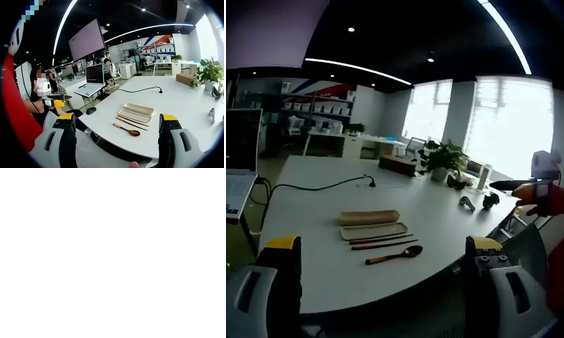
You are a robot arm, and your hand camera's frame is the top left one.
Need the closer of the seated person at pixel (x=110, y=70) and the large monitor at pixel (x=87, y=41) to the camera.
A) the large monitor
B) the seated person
A)
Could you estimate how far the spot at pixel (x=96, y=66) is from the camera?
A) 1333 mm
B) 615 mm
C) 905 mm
C)
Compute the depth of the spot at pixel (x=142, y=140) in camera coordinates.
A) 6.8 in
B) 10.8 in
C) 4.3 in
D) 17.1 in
B)
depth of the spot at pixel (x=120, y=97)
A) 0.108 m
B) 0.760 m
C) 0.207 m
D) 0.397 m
B)
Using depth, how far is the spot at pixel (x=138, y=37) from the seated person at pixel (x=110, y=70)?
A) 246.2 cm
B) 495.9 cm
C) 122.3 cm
B)
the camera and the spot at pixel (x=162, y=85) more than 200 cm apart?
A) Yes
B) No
B)
